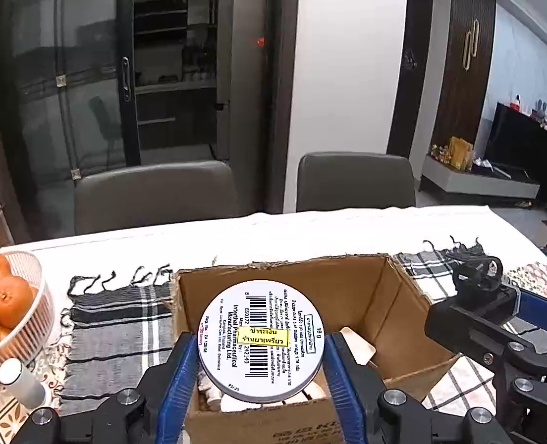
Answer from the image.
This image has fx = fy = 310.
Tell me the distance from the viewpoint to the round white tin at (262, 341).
109mm.
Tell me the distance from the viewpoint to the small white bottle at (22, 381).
221mm.
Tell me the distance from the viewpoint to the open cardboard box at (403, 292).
297mm.
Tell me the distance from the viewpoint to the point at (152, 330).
384mm.
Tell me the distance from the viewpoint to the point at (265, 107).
1534mm.
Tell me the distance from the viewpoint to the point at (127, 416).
62mm.
